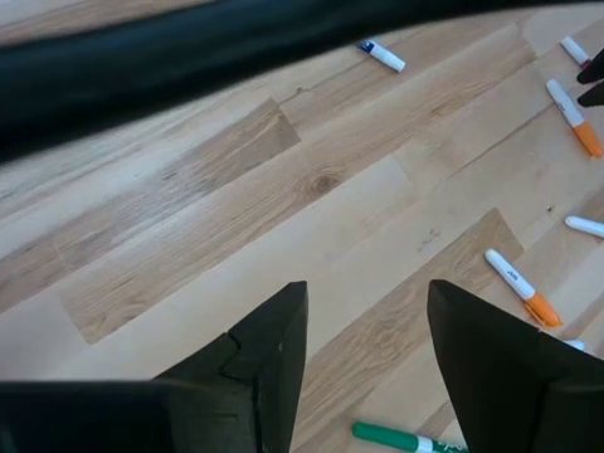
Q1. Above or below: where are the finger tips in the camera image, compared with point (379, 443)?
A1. above

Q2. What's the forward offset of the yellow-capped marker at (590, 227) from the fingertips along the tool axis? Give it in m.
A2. 0.248 meters

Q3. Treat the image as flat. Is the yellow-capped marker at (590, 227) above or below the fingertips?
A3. above

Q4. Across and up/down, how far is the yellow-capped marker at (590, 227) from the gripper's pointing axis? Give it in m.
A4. right 0.219 meters / down 0.066 meters

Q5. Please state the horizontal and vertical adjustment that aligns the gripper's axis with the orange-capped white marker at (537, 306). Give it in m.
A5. right 0.154 meters / down 0.115 meters

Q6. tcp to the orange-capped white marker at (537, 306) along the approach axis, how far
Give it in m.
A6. 0.193 meters

